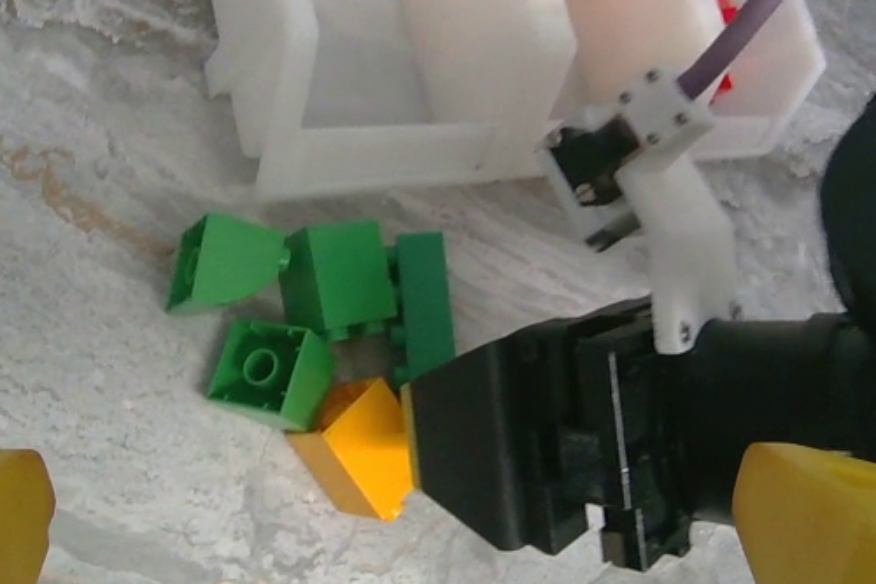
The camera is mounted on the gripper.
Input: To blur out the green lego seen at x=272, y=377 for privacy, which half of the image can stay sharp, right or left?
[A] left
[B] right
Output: B
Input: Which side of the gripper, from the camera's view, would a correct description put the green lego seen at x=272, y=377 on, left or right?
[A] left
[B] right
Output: A
